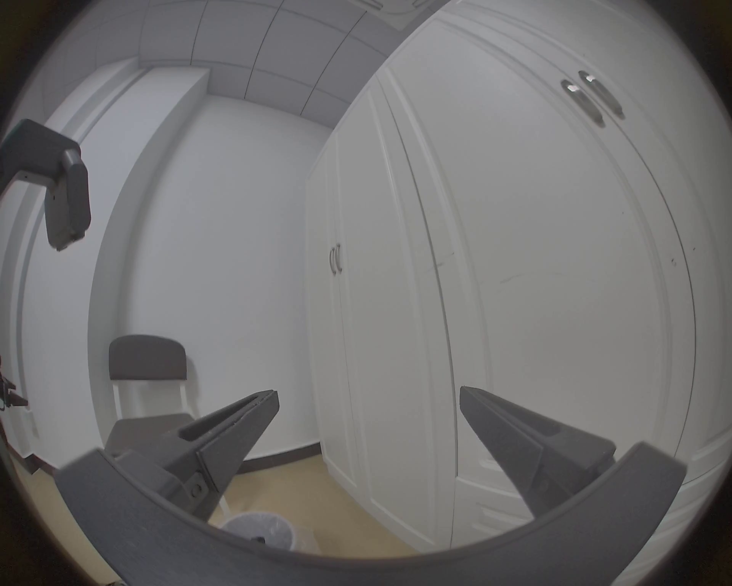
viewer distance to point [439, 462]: 33 centimeters
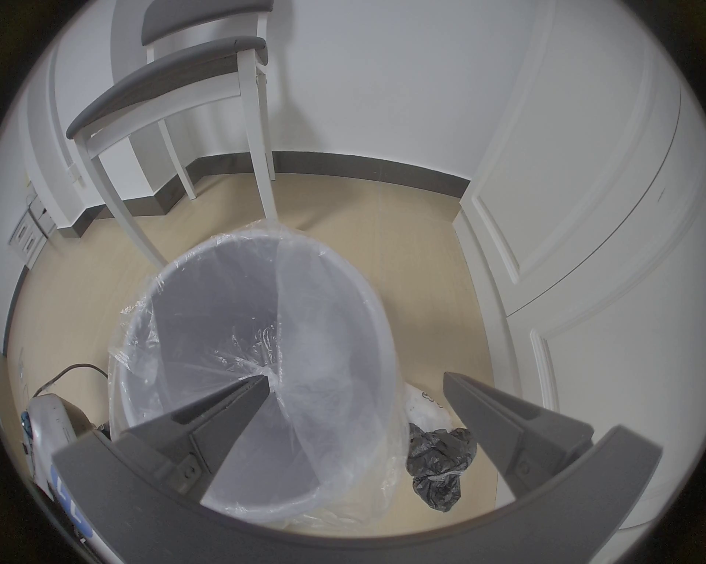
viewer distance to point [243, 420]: 6 centimeters
